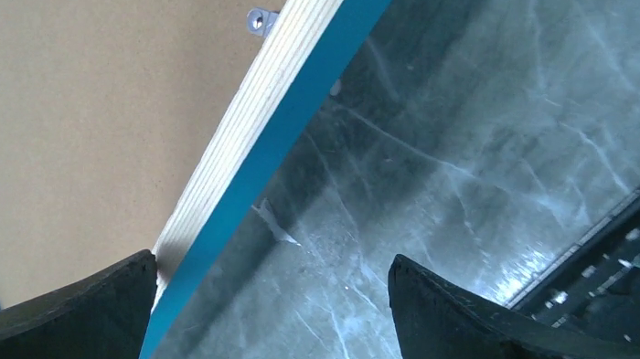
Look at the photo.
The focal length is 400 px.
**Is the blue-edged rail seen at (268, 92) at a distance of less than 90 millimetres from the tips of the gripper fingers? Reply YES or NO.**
YES.

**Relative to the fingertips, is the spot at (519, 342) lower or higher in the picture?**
Lower.

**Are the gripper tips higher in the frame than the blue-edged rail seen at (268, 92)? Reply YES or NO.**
NO.

